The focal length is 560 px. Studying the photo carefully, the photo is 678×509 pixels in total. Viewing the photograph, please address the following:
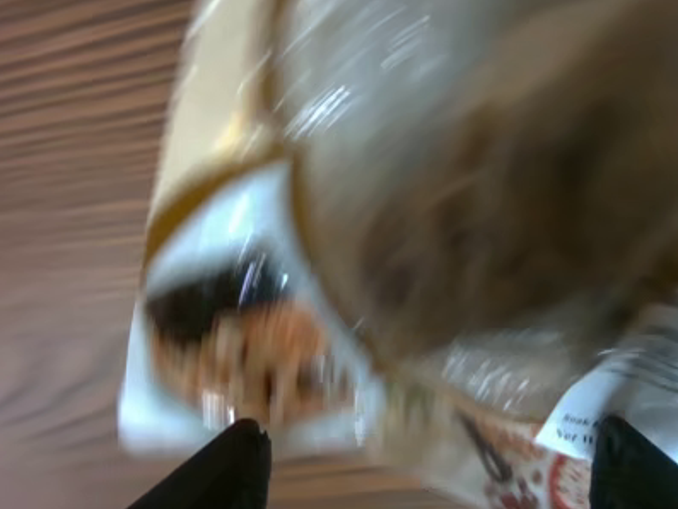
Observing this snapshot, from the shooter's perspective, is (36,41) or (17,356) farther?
(17,356)

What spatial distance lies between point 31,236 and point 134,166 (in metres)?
0.049

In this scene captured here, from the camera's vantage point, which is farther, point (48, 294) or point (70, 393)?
point (70, 393)

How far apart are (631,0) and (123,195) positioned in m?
0.120

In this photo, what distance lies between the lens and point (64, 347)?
18.9 cm

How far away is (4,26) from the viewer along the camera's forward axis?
134mm

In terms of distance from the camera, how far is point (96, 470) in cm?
22.4

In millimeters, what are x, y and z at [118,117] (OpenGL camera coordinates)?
(-49, 31, -134)

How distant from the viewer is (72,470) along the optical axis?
23.1 centimetres

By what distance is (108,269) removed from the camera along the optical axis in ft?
0.531

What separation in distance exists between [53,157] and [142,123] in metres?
0.032

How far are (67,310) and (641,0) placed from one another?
170mm

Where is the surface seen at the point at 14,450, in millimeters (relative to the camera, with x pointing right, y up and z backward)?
(-127, -78, -240)

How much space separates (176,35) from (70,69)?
1.22 inches

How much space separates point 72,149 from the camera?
14.5 centimetres

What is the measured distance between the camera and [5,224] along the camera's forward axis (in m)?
0.169

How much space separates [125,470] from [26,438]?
0.147 feet

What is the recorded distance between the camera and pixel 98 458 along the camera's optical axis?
21.9cm

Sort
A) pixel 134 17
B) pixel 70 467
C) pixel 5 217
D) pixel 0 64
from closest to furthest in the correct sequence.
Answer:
1. pixel 134 17
2. pixel 0 64
3. pixel 5 217
4. pixel 70 467

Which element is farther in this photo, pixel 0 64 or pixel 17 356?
pixel 17 356

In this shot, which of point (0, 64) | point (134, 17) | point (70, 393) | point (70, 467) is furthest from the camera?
point (70, 467)

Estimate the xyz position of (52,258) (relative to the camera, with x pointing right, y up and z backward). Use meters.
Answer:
(-0.080, -0.001, -0.169)

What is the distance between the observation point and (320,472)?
171mm
